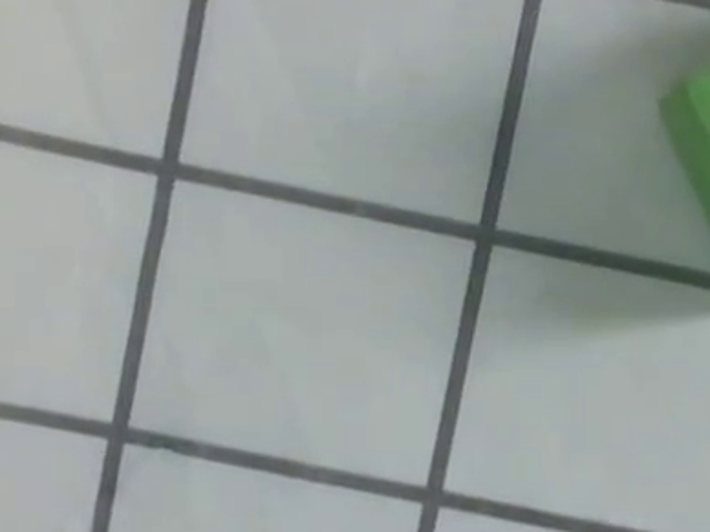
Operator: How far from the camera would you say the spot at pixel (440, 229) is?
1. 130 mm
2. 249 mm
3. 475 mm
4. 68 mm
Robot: 2
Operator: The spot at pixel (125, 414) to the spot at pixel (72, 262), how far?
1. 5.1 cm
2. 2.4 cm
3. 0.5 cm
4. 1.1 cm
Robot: 2
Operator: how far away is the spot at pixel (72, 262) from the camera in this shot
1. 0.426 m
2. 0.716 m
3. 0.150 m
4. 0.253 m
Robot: 4
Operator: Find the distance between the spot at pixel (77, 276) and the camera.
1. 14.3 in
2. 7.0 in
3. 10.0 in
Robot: 3
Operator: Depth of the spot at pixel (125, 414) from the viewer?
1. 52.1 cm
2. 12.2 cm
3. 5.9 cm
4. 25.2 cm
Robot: 4
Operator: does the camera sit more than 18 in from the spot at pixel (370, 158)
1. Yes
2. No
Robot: 2
